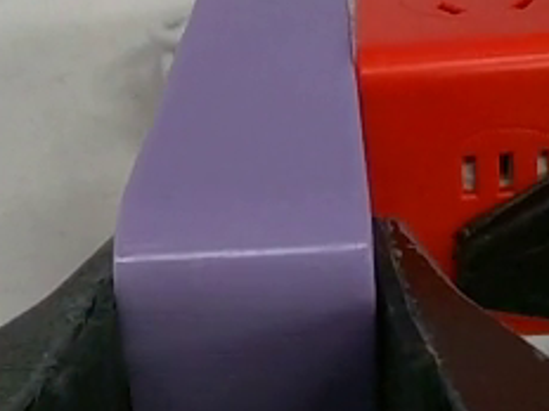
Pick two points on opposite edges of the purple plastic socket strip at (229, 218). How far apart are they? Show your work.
True size ~ 3.1 cm
Endpoints: (118, 226), (368, 210)
Size in pixels = sqrt((368 - 118)**2 + (226 - 210)**2) = 251 px
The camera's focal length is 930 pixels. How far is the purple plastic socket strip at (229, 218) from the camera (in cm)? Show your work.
Distance from the camera = focal length * true size / size in pixels = 930 * 3.1 / 251 = 11.5 cm
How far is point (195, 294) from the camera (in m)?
0.11
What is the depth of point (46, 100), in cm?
37.1
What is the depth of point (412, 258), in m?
0.12
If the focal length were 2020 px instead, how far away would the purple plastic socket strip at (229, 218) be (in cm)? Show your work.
Distance from the camera = focal length * true size / size in pixels = 2020 * 3.1 / 251 = 24.9 cm
